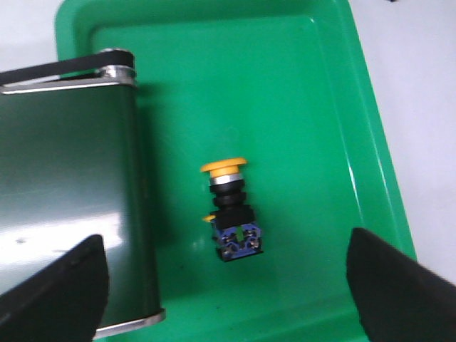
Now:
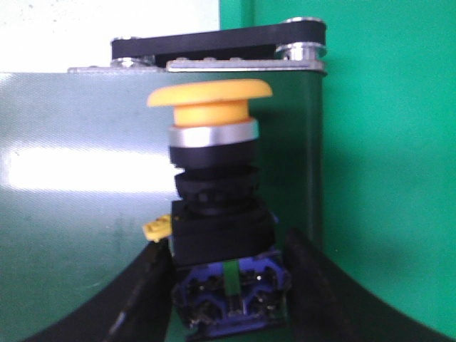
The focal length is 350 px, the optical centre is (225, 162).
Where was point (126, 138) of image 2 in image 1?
out of view
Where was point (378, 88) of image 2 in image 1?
[201, 102]
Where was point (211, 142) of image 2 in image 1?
moved
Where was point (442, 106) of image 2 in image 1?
[250, 110]
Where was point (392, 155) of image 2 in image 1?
[219, 151]
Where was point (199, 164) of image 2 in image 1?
moved
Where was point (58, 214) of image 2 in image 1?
out of view
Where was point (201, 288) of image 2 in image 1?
moved
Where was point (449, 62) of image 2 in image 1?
[249, 78]
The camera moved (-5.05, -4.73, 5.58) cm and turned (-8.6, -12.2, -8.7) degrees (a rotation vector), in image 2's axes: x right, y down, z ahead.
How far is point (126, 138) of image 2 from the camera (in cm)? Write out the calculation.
Same point in image 1: out of view, so can't triangulate
Depth by eye ≈ 17.5 cm
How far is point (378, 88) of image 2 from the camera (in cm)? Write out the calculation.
Same point in image 1: (201, 102)
Lens distortion: small
With the camera's turn undone = (201, 102) rotated by (8.6, 12.2, 8.7) degrees = (290, 48)
Disparity in x = 290 − 378 = -88 px
Pixels from centre = 290 − 225 = 65 px
Depth = (focal length × move right − pixels from centre × move ahead) / disparity = (350 × (-5.05) − 65 × 5.58) / (-88) = (-1767.5 − 362.7) / (-88) = -2130.2 / (-88) = 24.2 cm
